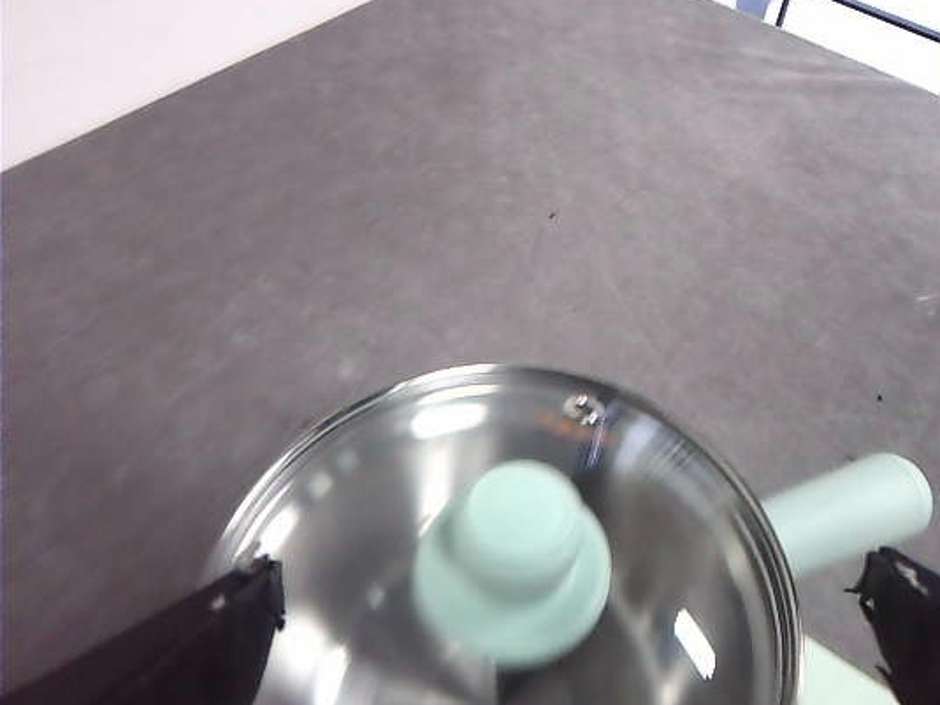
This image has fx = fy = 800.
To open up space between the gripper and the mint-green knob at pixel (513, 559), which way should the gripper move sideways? right
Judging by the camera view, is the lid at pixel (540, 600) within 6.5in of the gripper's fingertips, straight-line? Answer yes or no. yes
